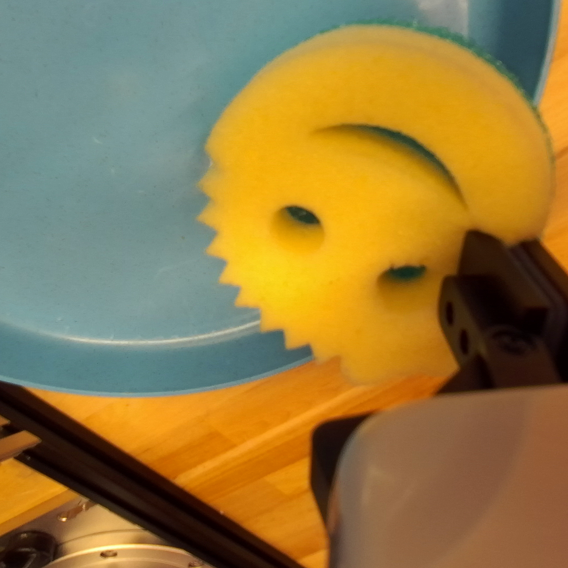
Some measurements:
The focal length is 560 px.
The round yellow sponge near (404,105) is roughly 2.8 inches across.
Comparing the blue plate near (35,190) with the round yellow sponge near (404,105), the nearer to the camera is the round yellow sponge.
